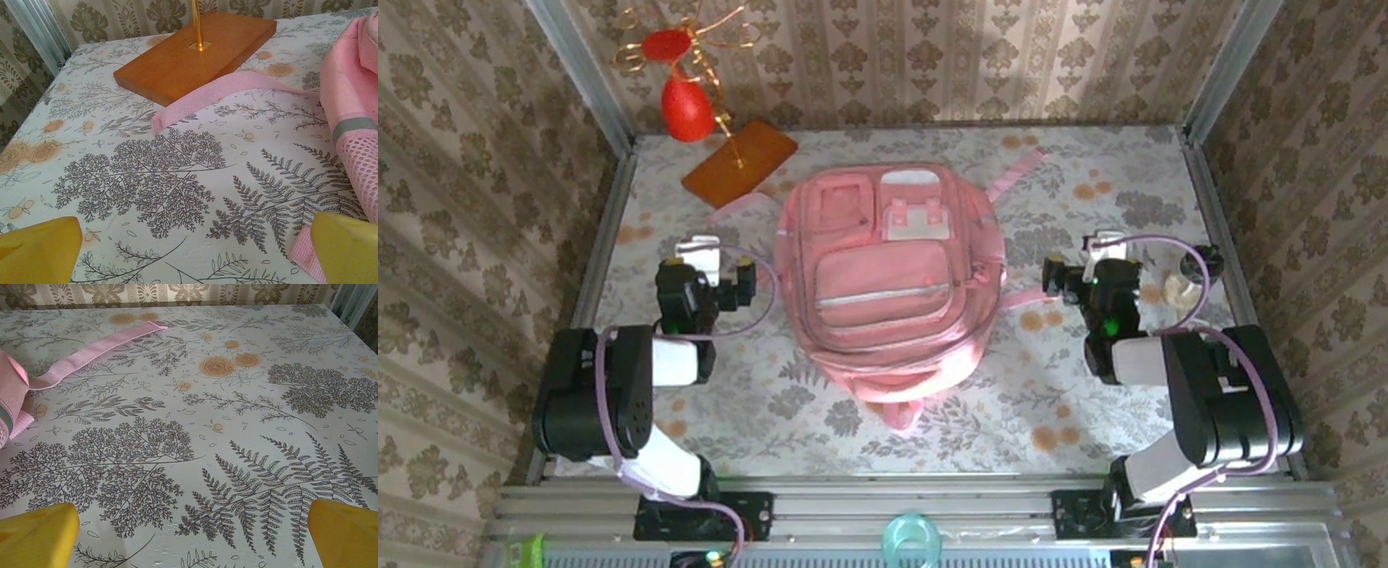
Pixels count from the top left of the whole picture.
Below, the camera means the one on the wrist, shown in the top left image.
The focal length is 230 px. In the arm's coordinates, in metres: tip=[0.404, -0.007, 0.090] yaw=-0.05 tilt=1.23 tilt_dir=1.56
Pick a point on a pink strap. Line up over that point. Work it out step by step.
Pink strap: at (218, 92)
Spot straight below the gripper: (209, 275)
Gap right in the image ~ 0.021 m
Gap up in the image ~ 0.174 m
Image right, in the arm's axes = (cos(yaw), sin(yaw)) = (cos(-0.05), sin(-0.05)) = (0.999, -0.050)
Image up, in the arm's axes = (-sin(yaw), cos(yaw)) = (0.050, 0.999)
Move = gap right * image right + gap up * image up = 0.021 * (0.999, -0.050) + 0.174 * (0.050, 0.999) = (0.030, 0.173) m
Goal = tip + move = (0.404, -0.007) + (0.030, 0.173) = (0.434, 0.166) m
Length of the move = sqrt(0.030**2 + 0.173**2) = 0.176 m
Lined up to begin with (within 0.02 m)? 0.176 >= 0.02, so no
